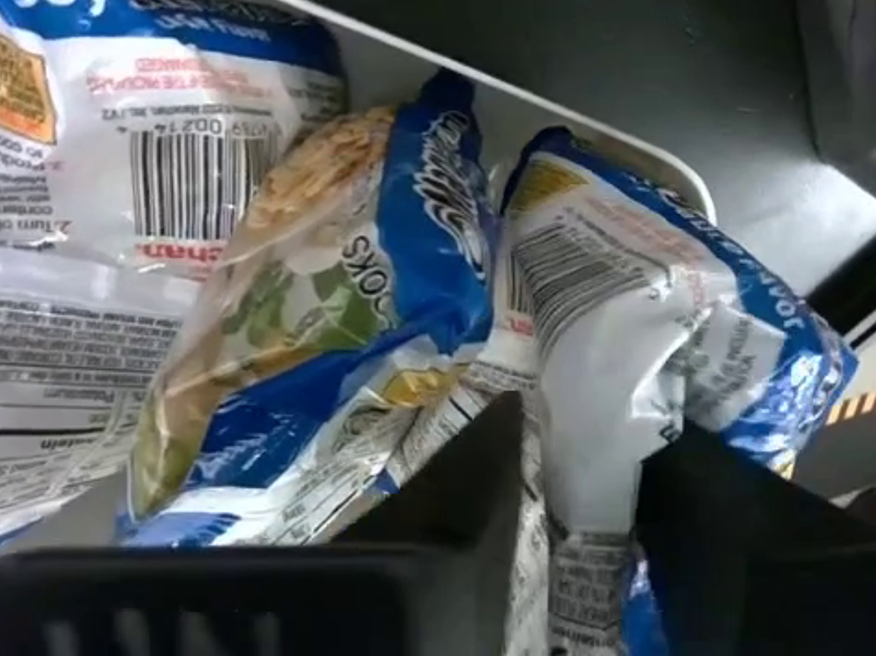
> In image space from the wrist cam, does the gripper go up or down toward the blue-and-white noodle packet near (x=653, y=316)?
up
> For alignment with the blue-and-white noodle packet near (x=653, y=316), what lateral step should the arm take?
right by 0.6 cm
